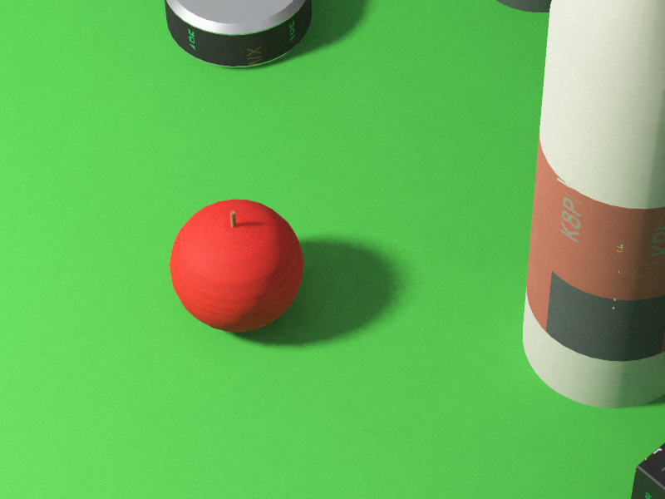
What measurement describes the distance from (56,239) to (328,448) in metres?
0.202

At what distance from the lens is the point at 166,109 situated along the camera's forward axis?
1240mm

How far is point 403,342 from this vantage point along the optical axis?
3.716 feet

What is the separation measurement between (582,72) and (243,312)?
0.248m

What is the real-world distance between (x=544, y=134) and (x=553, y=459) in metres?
0.180

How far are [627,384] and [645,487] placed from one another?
0.300 ft

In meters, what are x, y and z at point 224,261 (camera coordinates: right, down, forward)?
(-0.054, 0.006, 1.093)

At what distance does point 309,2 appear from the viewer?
1262 millimetres

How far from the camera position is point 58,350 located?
3.716ft

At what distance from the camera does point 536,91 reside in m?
1.244

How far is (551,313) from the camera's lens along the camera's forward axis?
42.15 inches

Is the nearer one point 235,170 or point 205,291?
point 205,291

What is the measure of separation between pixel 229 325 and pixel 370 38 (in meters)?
0.241

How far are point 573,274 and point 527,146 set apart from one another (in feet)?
0.641

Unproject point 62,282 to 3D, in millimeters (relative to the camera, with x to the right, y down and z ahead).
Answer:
(-143, 17, 1161)

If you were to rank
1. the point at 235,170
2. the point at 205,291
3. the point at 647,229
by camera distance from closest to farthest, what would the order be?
the point at 647,229 → the point at 205,291 → the point at 235,170

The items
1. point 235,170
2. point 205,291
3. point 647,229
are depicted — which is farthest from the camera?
point 235,170

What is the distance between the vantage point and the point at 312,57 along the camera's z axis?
1264 millimetres

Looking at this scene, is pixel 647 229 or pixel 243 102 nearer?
pixel 647 229

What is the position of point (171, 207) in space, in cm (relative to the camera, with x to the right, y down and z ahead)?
(-8.8, -2.3, 119.3)

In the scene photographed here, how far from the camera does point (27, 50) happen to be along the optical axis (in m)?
1.271

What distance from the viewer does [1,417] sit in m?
1.106
